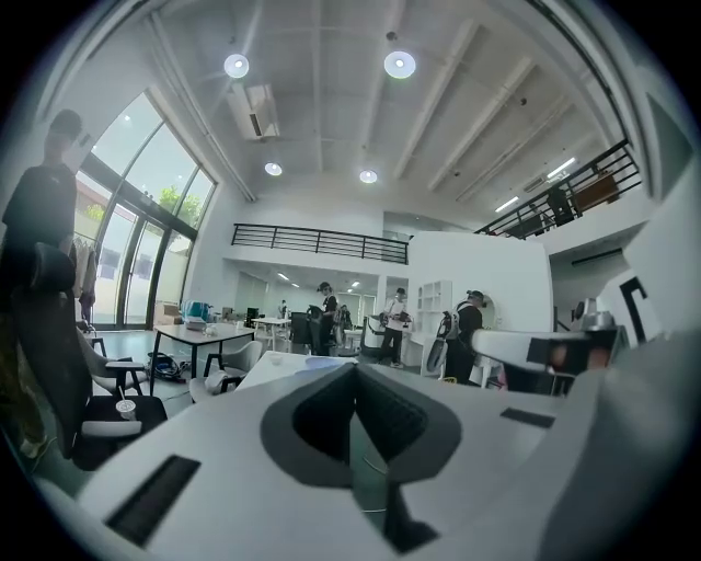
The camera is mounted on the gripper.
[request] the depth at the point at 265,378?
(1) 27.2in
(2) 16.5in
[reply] 1
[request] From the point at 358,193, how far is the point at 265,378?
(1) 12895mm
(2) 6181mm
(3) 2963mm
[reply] 2
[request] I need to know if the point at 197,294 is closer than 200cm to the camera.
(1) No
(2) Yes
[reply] 1
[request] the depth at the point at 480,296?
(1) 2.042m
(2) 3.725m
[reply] 1
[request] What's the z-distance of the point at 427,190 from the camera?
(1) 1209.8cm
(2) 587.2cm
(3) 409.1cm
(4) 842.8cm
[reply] 2
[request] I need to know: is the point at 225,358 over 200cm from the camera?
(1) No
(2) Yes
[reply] 1
